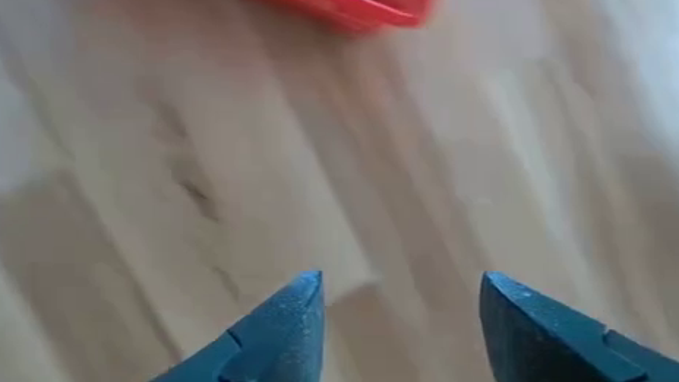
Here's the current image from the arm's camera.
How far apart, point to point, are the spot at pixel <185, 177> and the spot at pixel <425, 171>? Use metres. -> 0.107 metres
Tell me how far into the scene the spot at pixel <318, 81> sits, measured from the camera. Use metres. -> 0.216 metres
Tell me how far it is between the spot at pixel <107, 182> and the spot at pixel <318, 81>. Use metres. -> 0.099 metres
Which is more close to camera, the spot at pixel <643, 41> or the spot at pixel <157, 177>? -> the spot at pixel <157, 177>
